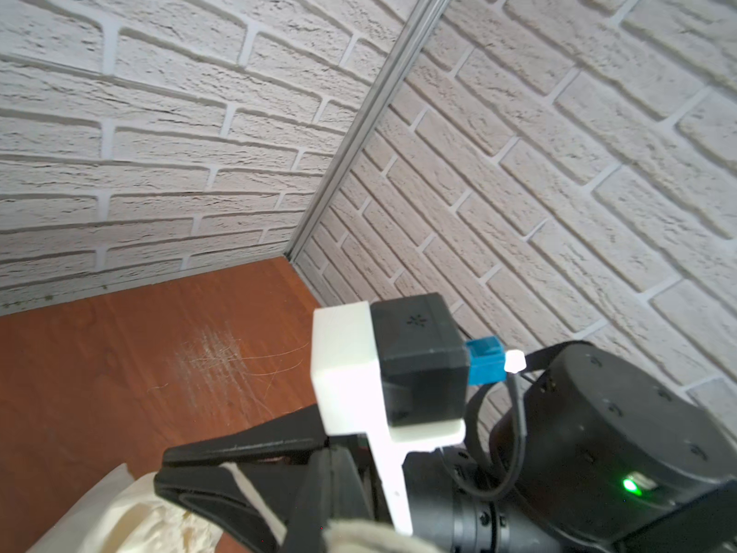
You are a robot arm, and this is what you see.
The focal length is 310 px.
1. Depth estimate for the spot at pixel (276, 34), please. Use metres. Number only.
0.398
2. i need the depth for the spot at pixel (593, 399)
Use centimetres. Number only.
13.7
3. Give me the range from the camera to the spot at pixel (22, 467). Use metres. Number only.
0.285
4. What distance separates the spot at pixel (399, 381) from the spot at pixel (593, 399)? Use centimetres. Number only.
9.3
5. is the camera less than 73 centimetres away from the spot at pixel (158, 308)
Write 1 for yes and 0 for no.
1
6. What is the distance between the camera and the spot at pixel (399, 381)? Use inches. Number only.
3.8
